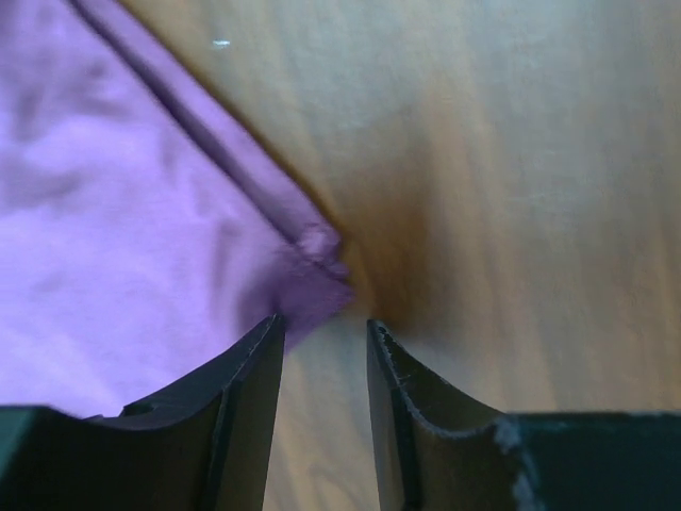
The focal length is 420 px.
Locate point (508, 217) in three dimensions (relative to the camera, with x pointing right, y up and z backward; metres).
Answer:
(0.050, 0.013, -0.129)

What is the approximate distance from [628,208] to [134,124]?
0.160m

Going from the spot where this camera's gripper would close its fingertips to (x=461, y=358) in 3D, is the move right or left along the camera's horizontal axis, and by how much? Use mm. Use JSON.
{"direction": "right", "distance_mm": 49}

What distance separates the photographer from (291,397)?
17.1 cm

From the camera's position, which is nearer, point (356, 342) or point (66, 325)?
point (356, 342)

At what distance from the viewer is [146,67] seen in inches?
5.21

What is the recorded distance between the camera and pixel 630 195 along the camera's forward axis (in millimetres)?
120

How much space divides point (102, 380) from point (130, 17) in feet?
0.491

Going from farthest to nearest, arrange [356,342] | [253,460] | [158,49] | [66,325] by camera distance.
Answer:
[66,325] → [356,342] → [158,49] → [253,460]

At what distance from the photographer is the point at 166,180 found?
0.475 ft

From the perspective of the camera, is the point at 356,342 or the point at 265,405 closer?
the point at 265,405

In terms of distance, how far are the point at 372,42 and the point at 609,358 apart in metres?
0.127

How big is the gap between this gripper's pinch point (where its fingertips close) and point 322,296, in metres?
0.011

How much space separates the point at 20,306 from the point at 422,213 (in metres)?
0.179

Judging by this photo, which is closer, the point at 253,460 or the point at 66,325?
the point at 253,460

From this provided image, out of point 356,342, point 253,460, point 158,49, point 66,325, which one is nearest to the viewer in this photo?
point 253,460

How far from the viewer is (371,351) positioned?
123mm

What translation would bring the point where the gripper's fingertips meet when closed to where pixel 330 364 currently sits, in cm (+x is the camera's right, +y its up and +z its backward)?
(0.2, -1.7, -1.3)

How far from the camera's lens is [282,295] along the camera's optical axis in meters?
0.148

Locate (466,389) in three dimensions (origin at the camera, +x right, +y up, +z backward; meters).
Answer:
(0.044, -0.048, -0.153)

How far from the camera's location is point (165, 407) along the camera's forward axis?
71mm

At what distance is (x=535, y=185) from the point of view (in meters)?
0.124

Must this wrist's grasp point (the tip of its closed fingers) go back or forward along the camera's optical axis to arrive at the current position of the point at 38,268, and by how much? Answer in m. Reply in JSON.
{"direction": "forward", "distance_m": 0.023}

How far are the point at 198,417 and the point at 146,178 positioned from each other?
109 millimetres

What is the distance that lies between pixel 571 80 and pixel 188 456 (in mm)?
127

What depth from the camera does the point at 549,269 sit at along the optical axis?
0.432 feet

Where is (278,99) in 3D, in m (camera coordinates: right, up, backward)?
(-0.022, 0.050, -0.131)
